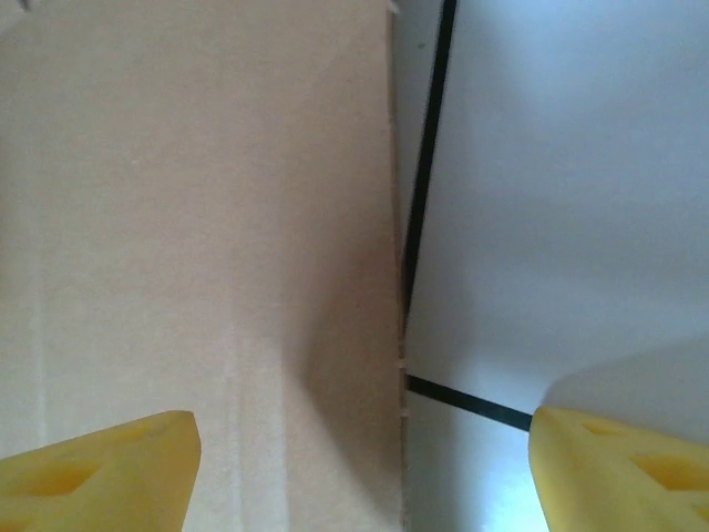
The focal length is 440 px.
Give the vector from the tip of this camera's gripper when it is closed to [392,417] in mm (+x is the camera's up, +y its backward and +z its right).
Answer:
(-3, -20, 8)

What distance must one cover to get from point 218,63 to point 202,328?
0.089 meters

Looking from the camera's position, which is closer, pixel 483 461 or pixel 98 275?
pixel 483 461

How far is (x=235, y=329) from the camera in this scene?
142mm

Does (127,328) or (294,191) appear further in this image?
(127,328)

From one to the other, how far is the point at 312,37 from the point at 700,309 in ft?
0.373

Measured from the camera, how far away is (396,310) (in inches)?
4.39

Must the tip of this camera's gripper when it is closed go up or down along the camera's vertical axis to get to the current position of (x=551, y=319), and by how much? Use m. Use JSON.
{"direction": "up", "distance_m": 0.024}

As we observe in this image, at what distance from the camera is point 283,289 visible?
0.131 m

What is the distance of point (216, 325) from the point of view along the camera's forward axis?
0.147 metres

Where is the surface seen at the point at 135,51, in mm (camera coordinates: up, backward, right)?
(85, -168, -85)

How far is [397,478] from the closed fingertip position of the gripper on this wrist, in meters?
0.029

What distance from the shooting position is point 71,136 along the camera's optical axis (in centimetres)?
19.5

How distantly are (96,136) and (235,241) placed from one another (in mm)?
95

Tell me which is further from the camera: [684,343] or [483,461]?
[483,461]

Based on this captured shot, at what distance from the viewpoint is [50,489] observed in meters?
0.071

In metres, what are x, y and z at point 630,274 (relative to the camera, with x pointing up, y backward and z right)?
(-0.001, -0.085, 0.054)

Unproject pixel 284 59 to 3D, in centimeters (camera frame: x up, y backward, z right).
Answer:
(6.3, -12.9, -2.1)

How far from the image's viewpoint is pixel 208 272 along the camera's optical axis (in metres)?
0.148

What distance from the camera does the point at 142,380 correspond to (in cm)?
17.0

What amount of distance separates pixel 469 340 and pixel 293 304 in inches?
2.08

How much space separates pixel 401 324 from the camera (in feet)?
0.363

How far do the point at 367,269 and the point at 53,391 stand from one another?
184 mm

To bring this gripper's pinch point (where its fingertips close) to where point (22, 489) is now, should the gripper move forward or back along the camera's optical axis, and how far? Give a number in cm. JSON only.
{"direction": "back", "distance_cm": 2.8}

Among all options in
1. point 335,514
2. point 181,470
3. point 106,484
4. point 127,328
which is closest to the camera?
point 106,484

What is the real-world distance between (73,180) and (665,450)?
0.227m

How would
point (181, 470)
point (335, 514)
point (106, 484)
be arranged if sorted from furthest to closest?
point (335, 514) > point (181, 470) > point (106, 484)
